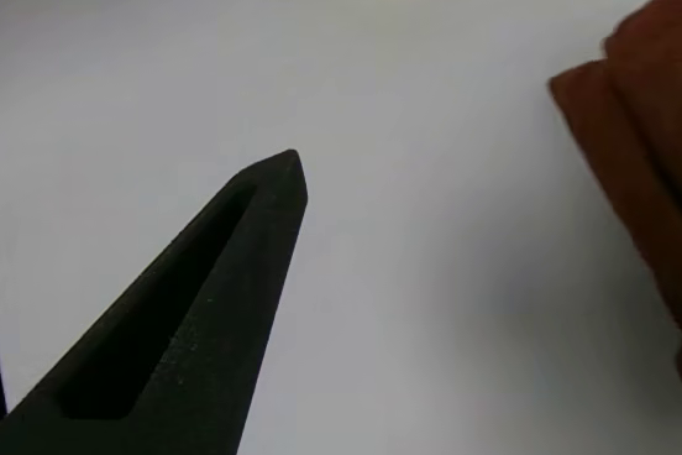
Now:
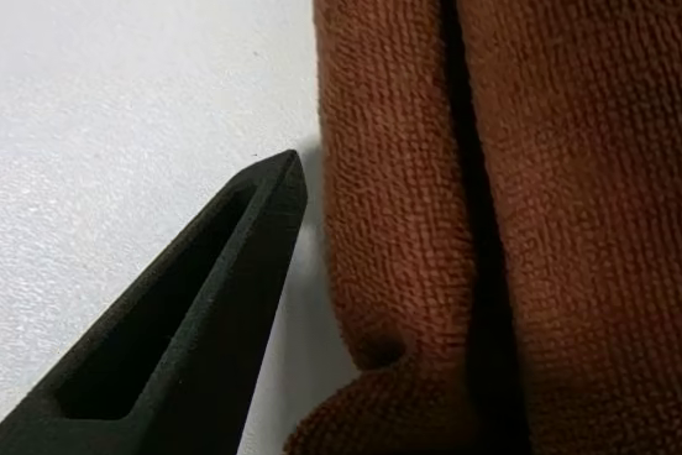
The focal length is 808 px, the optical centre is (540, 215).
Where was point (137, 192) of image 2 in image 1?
[519, 317]
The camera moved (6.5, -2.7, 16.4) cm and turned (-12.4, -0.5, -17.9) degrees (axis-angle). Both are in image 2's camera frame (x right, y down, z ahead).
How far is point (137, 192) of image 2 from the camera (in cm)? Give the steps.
In image 1: (519, 317)
Lens distortion: small
Without the rotation = (519, 317) rotated by (12.4, 0.5, 17.9) degrees = (523, 134)
Parallax in x = 523 - 137 = 386 px
Pixels from centre = 523 - 540 = -17 px
Depth = (focal length * move right - pixels from centre * move ahead) / parallax = (808 * 6.5 - (-17) * 16.4) / 386 = (5252 - (-278.8)) / 386 = 5530.8 / 386 = 14.3 cm
